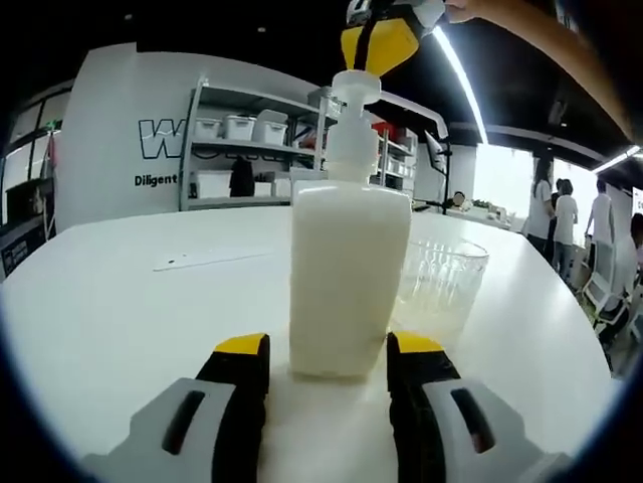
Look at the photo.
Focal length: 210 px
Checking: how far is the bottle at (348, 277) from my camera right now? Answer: 10.0 cm
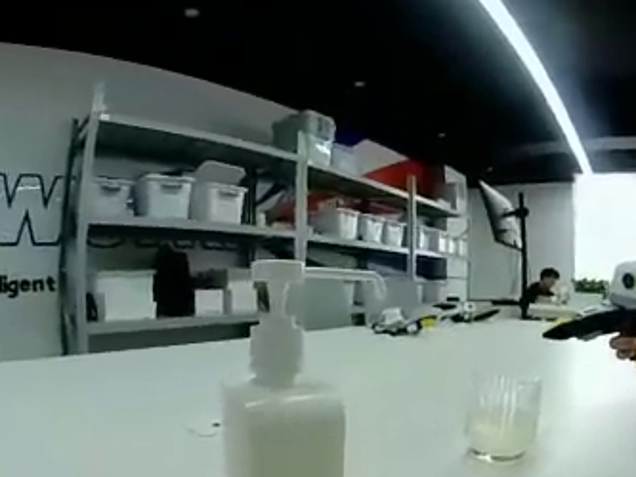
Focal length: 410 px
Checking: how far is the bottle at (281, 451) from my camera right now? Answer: 18.0 cm
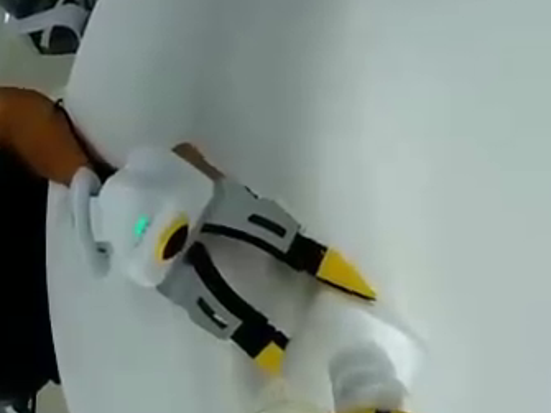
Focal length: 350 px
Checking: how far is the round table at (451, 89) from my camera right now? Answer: 28.4 cm
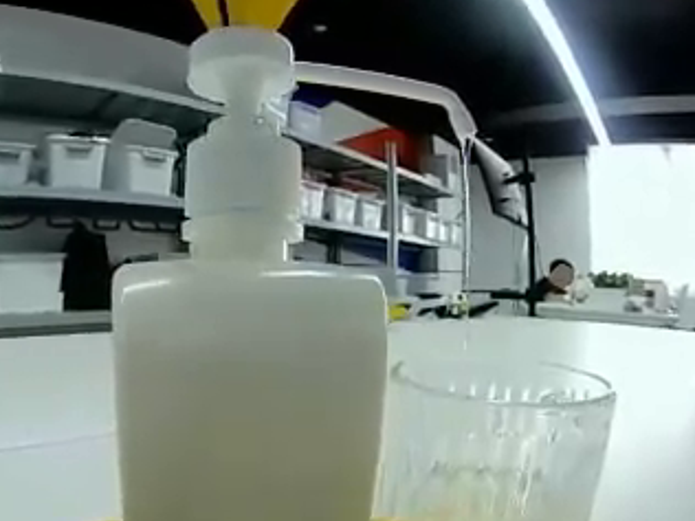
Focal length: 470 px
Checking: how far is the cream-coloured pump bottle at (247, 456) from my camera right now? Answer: 8.1 cm
